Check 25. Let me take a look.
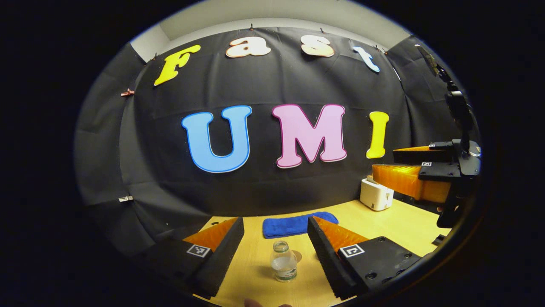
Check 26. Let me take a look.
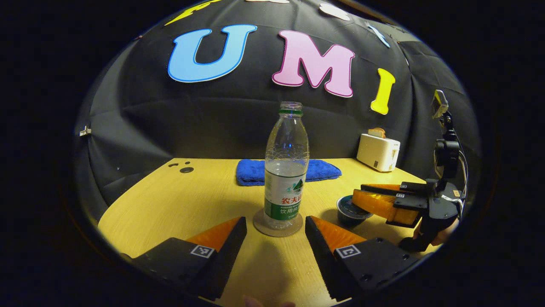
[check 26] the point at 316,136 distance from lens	0.54 m
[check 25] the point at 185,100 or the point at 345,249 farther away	The point at 185,100
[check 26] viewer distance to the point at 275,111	0.46 m
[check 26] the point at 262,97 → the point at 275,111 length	0.07 m
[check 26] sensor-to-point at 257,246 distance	0.17 m
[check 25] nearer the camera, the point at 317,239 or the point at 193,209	The point at 317,239
